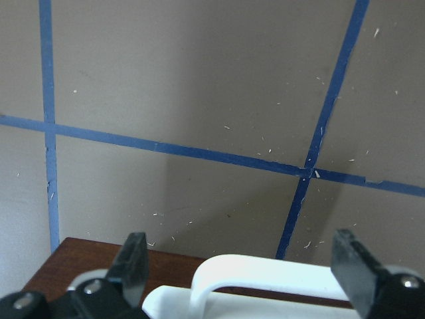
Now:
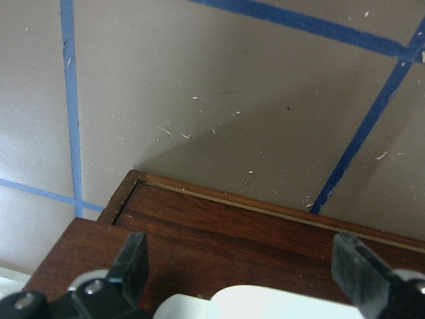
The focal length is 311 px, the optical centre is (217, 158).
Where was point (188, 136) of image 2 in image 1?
[152, 244]
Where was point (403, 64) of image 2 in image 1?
[304, 179]
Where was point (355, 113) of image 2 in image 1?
[279, 216]
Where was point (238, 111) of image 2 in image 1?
[190, 222]
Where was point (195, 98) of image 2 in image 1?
[155, 214]
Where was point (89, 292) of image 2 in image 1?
on the gripper
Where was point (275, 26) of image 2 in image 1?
[208, 161]
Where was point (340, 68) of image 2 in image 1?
[261, 185]
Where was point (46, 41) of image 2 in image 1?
[33, 182]
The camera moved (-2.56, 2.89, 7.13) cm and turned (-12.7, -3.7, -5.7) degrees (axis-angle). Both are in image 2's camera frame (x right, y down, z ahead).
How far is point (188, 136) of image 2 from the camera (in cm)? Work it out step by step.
Match in image 1: (152, 244)
Lens distortion: small
Without the rotation = (152, 244) rotated by (12.7, 3.7, 5.7) degrees = (170, 167)
Parallax in y = 167 − 136 = 31 px
Pixels from centre = 167 − 158 = 9 px
Depth = (focal length × move down − pixels from centre × move ahead) ÷ parallax = (311 × 2.89 − 9 × 7.13) ÷ 31 = (898.79 − 64.17) ÷ 31 = 834.62 ÷ 31 = 26.9 cm
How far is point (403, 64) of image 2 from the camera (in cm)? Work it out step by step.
Match in image 1: (304, 179)
Lens distortion: small
Without the rotation = (304, 179) rotated by (12.7, 3.7, 5.7) degrees = (328, 119)
Parallax in x = 328 − 403 = -75 px
Pixels from centre = 328 − 217 = 111 px
Depth = (focal length × move right − pixels from centre × move ahead) ÷ parallax = (311 × (-2.56) − 111 × 7.13) ÷ (-75) = (-796.16 − 791.43) ÷ (-75) = -1587.59 ÷ (-75) = 21.2 cm
